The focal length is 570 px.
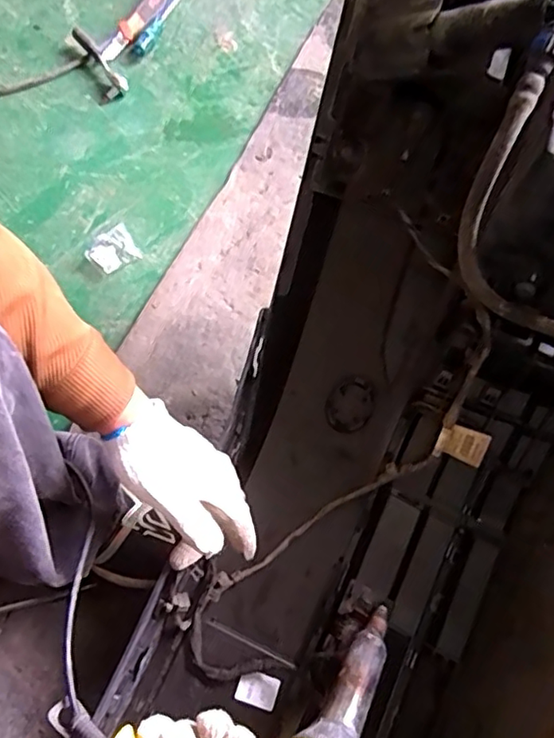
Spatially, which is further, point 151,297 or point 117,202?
point 117,202

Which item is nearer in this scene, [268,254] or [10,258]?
[10,258]

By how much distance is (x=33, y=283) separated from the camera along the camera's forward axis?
0.418 metres

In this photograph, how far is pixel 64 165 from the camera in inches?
34.25

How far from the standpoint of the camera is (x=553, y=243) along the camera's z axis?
499 mm

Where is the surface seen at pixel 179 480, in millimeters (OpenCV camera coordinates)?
(-83, 95, 473)

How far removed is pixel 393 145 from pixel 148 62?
22.44 inches

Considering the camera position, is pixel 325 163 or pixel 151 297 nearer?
pixel 325 163

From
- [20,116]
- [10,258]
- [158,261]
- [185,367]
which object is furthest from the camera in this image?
[20,116]

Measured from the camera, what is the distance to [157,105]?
3.061 feet

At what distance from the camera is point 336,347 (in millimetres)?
648

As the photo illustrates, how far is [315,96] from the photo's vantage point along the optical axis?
37.03 inches

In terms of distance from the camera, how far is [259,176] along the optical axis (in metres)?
0.880

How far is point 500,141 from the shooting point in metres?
0.444

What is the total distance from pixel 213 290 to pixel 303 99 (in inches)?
14.71

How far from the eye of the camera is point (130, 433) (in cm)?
46.1

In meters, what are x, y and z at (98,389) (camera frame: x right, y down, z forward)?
(-0.145, 0.017, 0.450)

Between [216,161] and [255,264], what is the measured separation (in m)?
0.194

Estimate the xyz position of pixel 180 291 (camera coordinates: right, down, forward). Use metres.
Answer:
(-0.136, -0.105, 0.791)

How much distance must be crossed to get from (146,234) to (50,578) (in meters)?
0.513

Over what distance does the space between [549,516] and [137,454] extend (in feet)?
1.377

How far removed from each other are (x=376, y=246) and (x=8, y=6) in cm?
83.8

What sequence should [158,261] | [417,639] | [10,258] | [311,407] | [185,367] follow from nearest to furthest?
[10,258] → [417,639] → [311,407] → [185,367] → [158,261]
